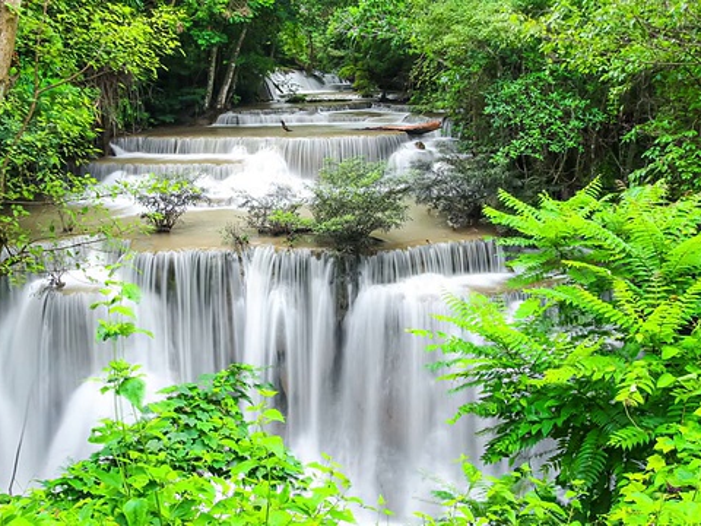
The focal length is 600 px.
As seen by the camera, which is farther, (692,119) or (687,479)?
(692,119)

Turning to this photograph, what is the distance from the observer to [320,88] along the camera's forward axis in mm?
28042

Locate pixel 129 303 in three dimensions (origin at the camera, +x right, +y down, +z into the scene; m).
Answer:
(-3.06, 0.55, 8.12)

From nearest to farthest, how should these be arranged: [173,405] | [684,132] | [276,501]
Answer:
[276,501], [173,405], [684,132]

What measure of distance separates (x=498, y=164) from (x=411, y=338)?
3855mm

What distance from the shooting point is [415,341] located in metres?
8.22

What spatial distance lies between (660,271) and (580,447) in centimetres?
122

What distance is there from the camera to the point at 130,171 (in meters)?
12.0

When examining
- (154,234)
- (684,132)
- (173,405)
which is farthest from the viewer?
(154,234)

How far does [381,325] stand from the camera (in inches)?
328

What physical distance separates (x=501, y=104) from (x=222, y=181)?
5.57 meters

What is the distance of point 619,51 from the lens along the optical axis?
23.3ft

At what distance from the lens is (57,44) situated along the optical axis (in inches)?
183

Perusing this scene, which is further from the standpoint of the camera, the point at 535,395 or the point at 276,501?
the point at 535,395

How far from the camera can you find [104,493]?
7.38 ft

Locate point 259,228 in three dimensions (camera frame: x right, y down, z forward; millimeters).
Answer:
(-1423, -534, 9249)

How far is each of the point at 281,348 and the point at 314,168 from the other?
5.62 metres

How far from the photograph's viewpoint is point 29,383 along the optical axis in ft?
26.0

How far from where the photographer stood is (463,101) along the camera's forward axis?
11768 mm

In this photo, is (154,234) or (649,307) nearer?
(649,307)

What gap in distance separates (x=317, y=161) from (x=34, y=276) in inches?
261

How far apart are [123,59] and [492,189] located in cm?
665

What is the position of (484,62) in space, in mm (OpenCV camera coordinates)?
(2370, -3578, 10816)
